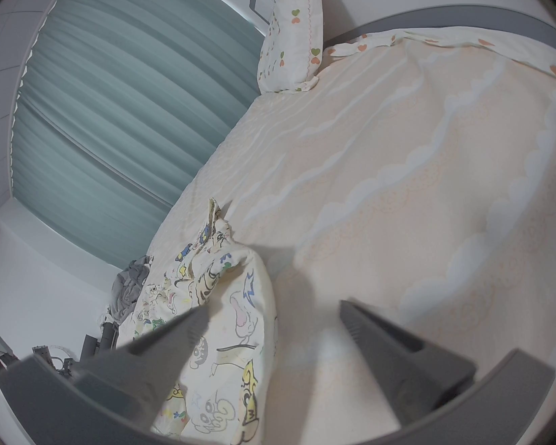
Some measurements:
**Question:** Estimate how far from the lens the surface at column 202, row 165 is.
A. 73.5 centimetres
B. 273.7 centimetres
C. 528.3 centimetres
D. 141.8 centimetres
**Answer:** D. 141.8 centimetres

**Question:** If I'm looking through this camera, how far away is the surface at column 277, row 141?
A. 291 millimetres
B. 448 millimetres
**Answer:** A. 291 millimetres

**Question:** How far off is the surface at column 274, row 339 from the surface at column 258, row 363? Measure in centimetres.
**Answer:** 1.7 centimetres

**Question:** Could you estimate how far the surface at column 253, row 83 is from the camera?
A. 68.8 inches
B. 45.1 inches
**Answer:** B. 45.1 inches

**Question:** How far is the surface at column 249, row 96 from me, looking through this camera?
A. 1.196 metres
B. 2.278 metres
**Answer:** A. 1.196 metres

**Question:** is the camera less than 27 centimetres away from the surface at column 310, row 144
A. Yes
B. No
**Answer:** A. Yes

